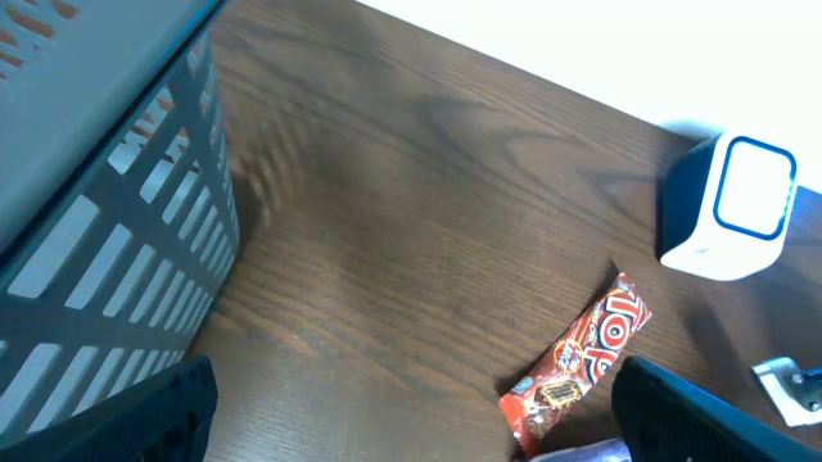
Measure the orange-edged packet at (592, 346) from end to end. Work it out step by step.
Actual span ≈ 16.2 cm
Opposite edges: (512, 432), (639, 298)
Span in pixels = sqrt((639 - 512)^2 + (432 - 298)^2) = 185 px
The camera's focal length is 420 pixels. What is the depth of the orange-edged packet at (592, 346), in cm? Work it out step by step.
Depth = focal length * actual span / span in pixels = 420 * 16.2 / 185 = 36.8 cm
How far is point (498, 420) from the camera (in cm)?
33.9
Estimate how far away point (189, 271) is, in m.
0.23
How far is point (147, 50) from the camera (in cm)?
10.0
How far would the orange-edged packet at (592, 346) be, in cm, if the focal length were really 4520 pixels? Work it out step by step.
Depth = focal length * actual span / span in pixels = 4520 * 16.2 / 185 = 395.8 cm
